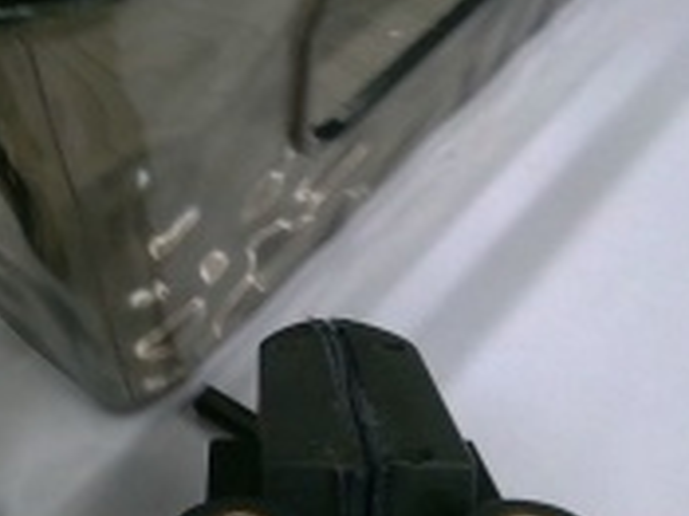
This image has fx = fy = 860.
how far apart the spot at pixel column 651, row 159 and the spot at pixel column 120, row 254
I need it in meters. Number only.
0.108

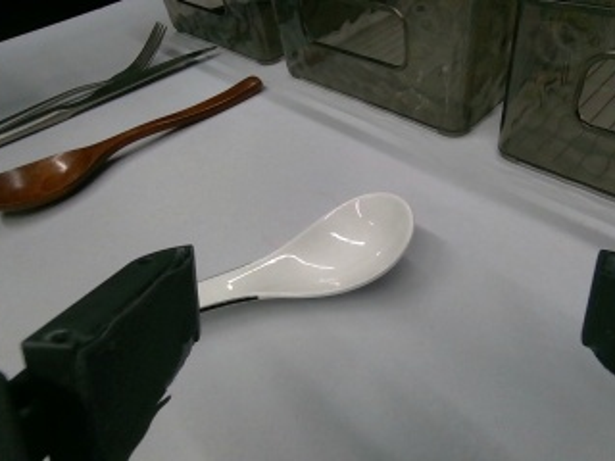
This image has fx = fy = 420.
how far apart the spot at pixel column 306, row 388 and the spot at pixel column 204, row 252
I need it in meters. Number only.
0.085

